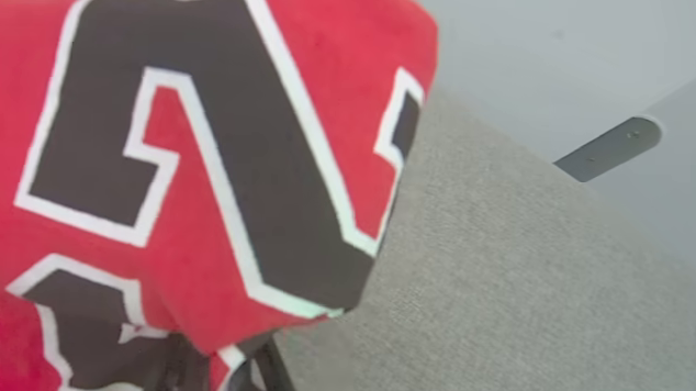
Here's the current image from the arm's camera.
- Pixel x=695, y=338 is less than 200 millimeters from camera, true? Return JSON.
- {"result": false}
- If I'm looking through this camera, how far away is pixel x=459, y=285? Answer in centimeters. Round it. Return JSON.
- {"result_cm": 30}
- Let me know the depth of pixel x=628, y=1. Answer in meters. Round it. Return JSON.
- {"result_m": 0.45}
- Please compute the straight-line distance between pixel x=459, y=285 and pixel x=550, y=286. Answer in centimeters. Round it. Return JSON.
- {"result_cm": 6}
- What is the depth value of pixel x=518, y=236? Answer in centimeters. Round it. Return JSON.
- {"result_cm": 33}
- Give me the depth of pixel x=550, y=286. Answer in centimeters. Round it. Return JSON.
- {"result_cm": 33}
